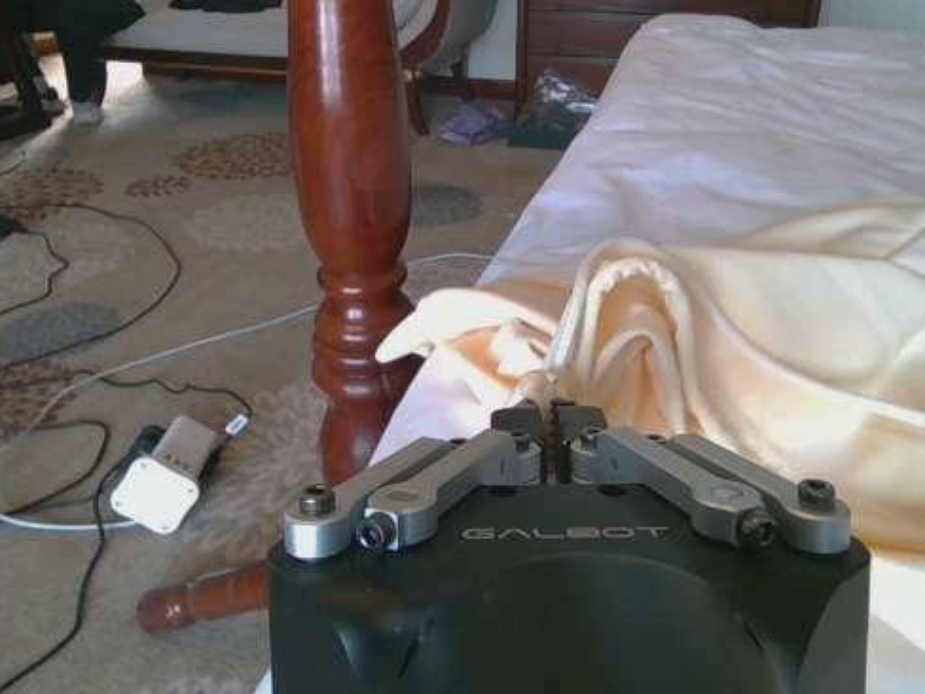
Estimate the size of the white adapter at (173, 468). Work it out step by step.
True size ~ 16.9 cm
Endpoints: (137, 523), (202, 425)
Size in the image = sqrt((202 - 137)**2 + (523 - 425)**2) = 118 px
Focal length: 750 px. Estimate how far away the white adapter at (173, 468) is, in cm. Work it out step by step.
Distance from the camera = focal length * true size / size in the image = 750 * 16.9 / 118 = 107.4 cm
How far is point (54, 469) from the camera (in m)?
1.19
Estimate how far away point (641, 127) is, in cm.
76.8
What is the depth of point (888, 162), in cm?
67.1
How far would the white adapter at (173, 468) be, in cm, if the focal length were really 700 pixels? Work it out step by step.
Distance from the camera = focal length * true size / size in the image = 700 * 16.9 / 118 = 100.3 cm
